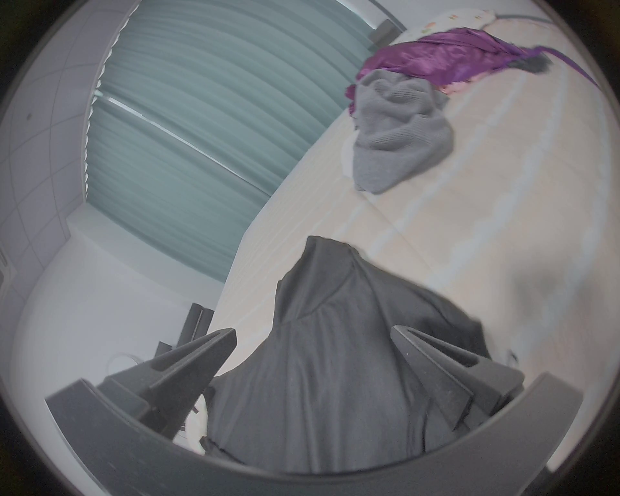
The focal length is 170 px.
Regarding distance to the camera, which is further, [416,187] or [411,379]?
[416,187]

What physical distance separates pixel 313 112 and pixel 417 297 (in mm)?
1433

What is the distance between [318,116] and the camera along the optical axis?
1.081 metres

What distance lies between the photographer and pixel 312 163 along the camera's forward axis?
26.38 inches

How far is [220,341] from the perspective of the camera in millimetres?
70

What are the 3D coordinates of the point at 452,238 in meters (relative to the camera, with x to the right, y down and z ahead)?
(0.125, -0.008, 0.118)

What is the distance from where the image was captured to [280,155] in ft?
4.190

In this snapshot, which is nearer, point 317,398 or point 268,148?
point 317,398

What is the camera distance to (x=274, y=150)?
1.248 m

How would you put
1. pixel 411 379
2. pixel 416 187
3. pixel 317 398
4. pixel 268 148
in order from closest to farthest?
pixel 411 379, pixel 317 398, pixel 416 187, pixel 268 148

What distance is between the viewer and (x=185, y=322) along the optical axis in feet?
5.622

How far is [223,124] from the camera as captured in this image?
105.3cm

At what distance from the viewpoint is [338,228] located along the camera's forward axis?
273 mm

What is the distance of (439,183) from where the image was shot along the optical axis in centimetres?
14.9

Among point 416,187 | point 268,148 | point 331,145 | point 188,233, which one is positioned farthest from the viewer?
point 188,233

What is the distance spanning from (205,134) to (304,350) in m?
1.648

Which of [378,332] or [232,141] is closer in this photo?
[378,332]

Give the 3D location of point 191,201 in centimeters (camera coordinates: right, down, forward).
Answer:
(-124.0, -48.7, 148.2)

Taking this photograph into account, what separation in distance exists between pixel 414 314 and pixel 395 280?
3.7 centimetres

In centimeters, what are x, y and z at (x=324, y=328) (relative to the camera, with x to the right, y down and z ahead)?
(1.7, 9.4, 18.2)

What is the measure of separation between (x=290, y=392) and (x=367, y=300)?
0.474 feet

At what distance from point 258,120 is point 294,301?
1.406 metres

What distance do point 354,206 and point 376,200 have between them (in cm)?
4.4
